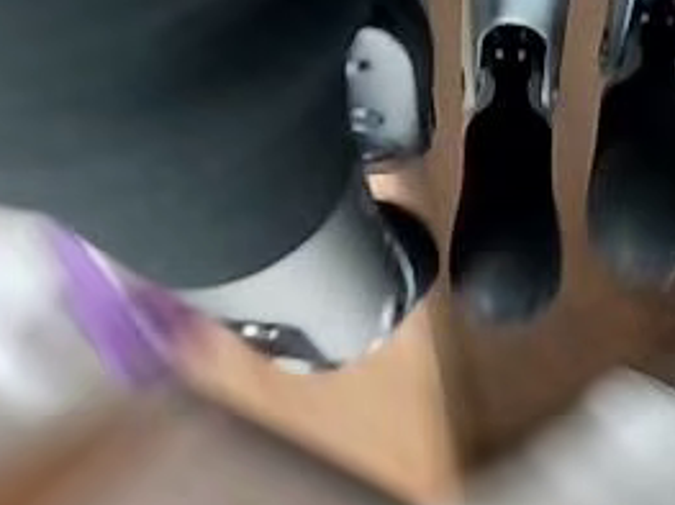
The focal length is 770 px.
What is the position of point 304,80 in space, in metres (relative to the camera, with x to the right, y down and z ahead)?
(-0.003, -0.015, 0.066)

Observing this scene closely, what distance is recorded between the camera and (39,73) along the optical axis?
58 mm

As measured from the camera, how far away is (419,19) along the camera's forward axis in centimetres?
10.0

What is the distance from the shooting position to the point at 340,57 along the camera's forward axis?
6.9 cm

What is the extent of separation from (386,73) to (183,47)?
43mm

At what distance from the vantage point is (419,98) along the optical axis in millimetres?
104

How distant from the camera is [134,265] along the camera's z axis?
0.079 meters

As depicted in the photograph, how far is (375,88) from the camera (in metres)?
0.098

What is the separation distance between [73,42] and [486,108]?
7.9 centimetres

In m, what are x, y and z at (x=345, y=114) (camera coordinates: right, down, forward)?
(0.001, -0.013, 0.074)

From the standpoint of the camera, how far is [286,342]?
0.304 feet

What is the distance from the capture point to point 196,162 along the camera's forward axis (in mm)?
67

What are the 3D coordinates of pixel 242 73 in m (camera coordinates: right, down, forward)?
(-0.007, -0.014, 0.063)

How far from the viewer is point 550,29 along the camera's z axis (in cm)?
12.2
